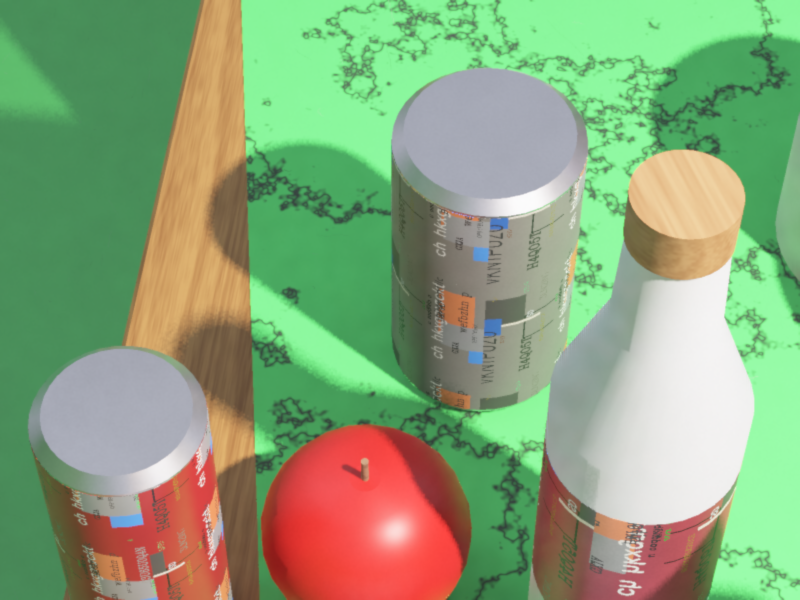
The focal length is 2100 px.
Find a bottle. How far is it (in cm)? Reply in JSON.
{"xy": [649, 403], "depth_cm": 58.2}
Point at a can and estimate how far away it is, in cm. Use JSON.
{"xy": [484, 235], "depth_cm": 68.9}
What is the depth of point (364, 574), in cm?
67.6
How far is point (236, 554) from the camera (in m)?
0.742
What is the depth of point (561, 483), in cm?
62.5
